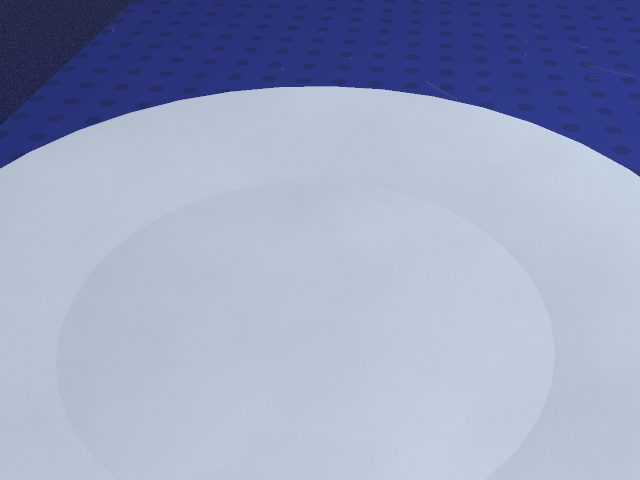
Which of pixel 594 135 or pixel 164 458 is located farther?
pixel 594 135

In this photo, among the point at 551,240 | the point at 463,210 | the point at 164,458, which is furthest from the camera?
the point at 463,210

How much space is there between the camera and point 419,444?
181 mm

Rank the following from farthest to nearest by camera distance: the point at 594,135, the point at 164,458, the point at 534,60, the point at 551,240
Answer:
the point at 534,60, the point at 594,135, the point at 551,240, the point at 164,458

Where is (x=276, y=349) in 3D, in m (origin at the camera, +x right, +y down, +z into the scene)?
(-0.013, 0.033, 0.209)

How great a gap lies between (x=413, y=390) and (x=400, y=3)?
1.124 ft

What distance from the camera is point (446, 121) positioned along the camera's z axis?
29.7cm

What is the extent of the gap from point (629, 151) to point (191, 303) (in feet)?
0.68

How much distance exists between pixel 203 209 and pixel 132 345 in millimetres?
74

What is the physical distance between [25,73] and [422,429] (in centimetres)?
216.7

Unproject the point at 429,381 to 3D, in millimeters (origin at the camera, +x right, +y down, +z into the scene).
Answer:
(32, 41, 198)

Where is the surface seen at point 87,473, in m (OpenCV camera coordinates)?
(-0.059, 0.059, 0.174)

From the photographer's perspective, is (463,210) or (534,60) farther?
(534,60)

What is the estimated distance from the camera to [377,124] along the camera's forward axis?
302 millimetres

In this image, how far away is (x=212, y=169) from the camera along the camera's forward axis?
28.5 centimetres

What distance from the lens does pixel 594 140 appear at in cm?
31.7

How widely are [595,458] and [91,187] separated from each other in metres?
0.20

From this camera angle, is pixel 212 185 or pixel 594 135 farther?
pixel 594 135

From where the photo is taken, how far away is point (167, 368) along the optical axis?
0.667ft

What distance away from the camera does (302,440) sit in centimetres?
18.3

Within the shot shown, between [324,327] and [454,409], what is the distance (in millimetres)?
48

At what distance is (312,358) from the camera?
0.21 m

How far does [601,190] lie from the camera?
0.833ft
